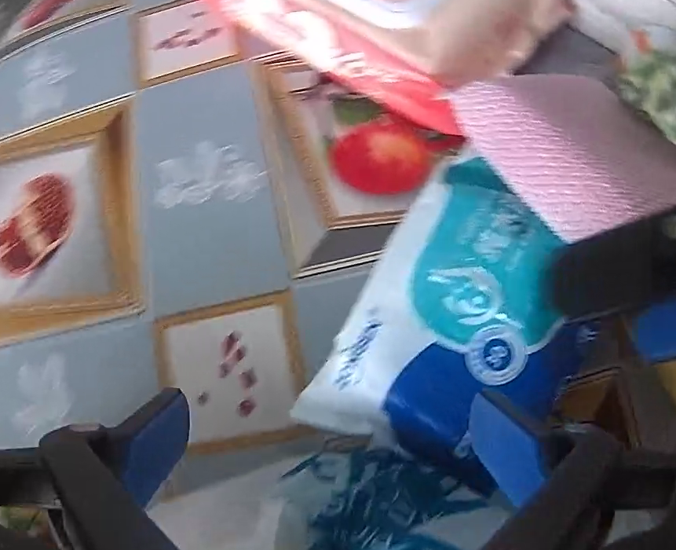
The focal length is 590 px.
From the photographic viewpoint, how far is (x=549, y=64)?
0.288 metres

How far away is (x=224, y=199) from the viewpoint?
0.287 metres

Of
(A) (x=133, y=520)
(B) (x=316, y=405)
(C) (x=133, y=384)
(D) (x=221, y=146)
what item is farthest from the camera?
(D) (x=221, y=146)

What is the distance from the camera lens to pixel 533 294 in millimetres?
203

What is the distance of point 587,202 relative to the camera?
179mm

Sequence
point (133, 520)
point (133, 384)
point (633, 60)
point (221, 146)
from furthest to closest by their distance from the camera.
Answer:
point (221, 146) > point (133, 384) > point (633, 60) > point (133, 520)

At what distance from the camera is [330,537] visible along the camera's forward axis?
6.79 inches

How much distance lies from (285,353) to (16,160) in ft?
0.678

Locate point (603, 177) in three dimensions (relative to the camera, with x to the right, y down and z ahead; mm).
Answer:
(86, -31, 176)

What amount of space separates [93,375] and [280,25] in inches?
7.72

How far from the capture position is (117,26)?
1.111 ft

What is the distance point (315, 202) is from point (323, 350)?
0.072 meters

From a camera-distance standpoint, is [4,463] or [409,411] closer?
[4,463]

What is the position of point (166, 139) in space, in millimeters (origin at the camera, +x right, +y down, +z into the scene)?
(-93, -73, 304)

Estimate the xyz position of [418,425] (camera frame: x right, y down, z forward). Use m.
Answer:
(0.028, 0.053, 0.200)

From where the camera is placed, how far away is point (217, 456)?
0.808ft

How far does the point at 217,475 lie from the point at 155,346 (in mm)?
67

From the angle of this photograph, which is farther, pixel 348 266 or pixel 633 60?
pixel 348 266

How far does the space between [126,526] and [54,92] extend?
1.092 feet

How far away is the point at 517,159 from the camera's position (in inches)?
7.79

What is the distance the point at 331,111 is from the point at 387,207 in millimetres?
62

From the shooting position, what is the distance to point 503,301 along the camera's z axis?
0.204 m

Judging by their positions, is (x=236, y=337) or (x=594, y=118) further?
(x=236, y=337)
